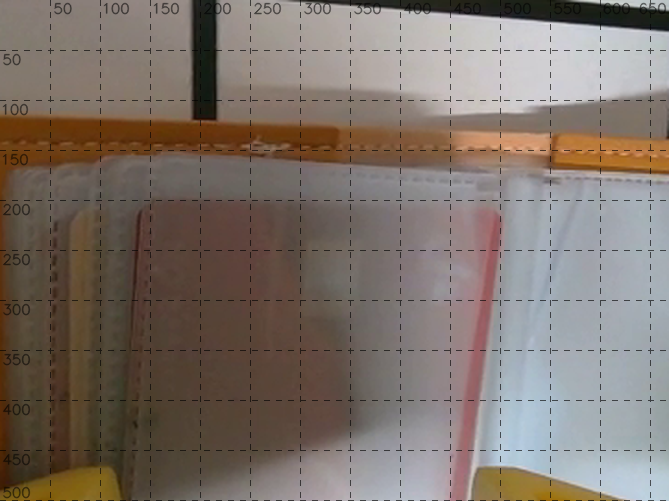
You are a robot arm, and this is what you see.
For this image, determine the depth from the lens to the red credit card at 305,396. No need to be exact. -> 0.10 m
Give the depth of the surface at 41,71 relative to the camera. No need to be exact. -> 0.09 m
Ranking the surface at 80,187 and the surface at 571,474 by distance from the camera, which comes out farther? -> The surface at 571,474
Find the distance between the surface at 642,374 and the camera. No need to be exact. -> 0.14 m
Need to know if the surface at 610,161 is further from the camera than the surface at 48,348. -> Yes
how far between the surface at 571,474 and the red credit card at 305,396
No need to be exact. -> 0.06 m
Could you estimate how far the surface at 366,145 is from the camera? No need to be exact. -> 0.11 m
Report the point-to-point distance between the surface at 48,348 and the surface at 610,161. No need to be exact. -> 0.09 m
